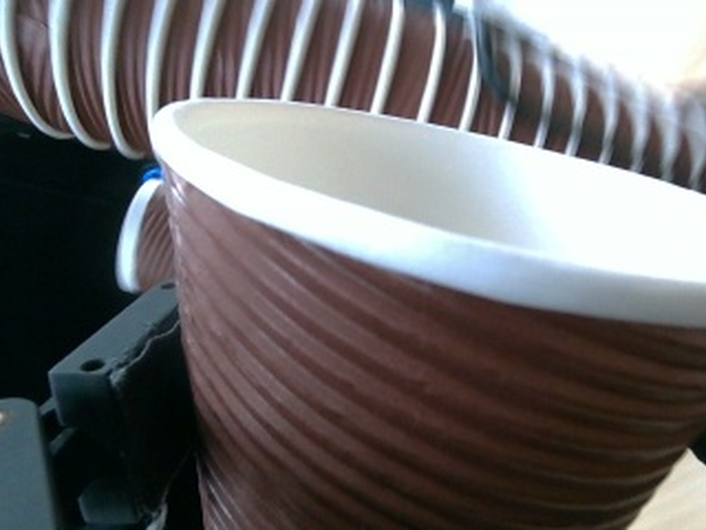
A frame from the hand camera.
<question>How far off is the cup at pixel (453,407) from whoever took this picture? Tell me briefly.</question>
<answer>The z-distance from the camera to the cup at pixel (453,407) is 4.8 cm.</answer>
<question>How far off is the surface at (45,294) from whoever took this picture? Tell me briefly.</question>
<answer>The z-distance from the camera to the surface at (45,294) is 125.2 cm.</answer>
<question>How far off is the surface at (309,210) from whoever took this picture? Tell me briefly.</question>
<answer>The z-distance from the camera to the surface at (309,210) is 4.4 cm.</answer>
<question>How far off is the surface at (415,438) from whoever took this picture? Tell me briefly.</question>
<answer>The z-distance from the camera to the surface at (415,438) is 5.0 cm.</answer>
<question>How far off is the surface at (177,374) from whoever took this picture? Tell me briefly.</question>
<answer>The z-distance from the camera to the surface at (177,374) is 7.8 cm.</answer>
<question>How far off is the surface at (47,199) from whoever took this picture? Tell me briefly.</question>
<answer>The z-distance from the camera to the surface at (47,199) is 128.6 cm.</answer>
